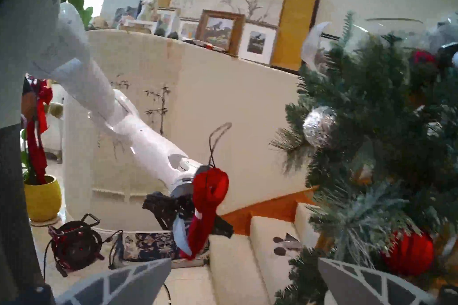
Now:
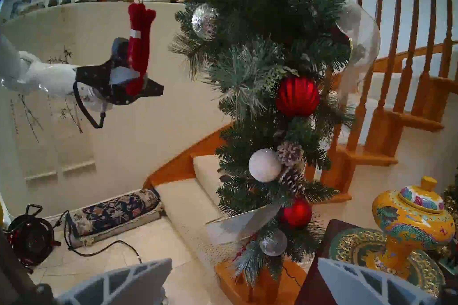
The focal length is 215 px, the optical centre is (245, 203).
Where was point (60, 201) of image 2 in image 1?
[119, 219]
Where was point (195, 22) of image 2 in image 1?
[309, 126]
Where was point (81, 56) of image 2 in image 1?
[179, 100]
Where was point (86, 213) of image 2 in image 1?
[138, 239]
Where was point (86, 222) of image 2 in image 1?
[134, 249]
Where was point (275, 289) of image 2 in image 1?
out of view
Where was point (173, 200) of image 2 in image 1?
[220, 255]
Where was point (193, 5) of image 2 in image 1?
[308, 98]
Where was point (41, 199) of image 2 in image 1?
[102, 212]
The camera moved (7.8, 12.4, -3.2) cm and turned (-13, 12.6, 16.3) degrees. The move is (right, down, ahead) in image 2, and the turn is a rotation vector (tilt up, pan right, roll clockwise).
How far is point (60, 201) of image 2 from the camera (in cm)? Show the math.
In image 1: (119, 219)
Lens distortion: too large to triangulate
Estimated depth ≈ 138.9 cm
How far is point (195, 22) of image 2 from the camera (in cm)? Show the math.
In image 1: (309, 126)
Lens distortion: too large to triangulate
Estimated depth ≈ 37.7 cm
